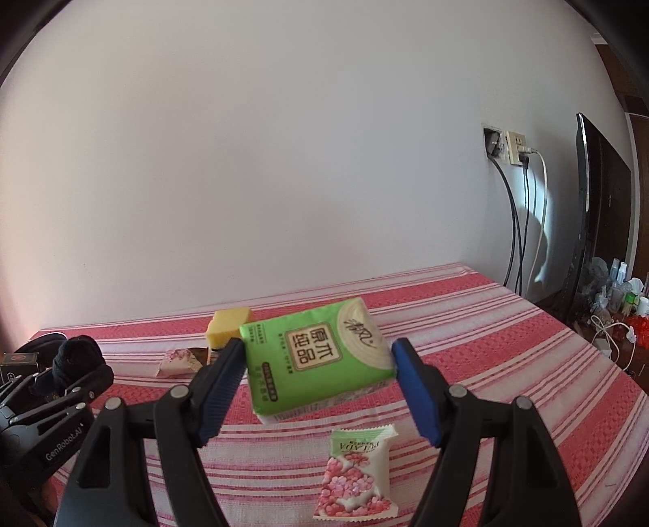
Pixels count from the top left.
So how far away from us is the pink snack packet at pixel column 357, row 474 in this picture, in millimetres? No need to be exact. Tell me briefly.
Roughly 118 mm from the viewpoint.
Which would the camera see as farther away: the green tissue pack at pixel column 316, row 357 or point column 153, row 453? Tell me briefly.
Point column 153, row 453 is further.
Of point column 345, row 94 and point column 415, row 394, which lies nearer to the camera? Tell me briefly.
Point column 415, row 394 is the nearer one.
i need the depth for point column 132, row 288
Report lengths in millimetres. No need to be exact. Tell me briefly.
About 393 mm.
Depth estimate for point column 179, row 234, please. Report lengths in millimetres. No need to be exact. Tell me briefly.
That's 375 mm.
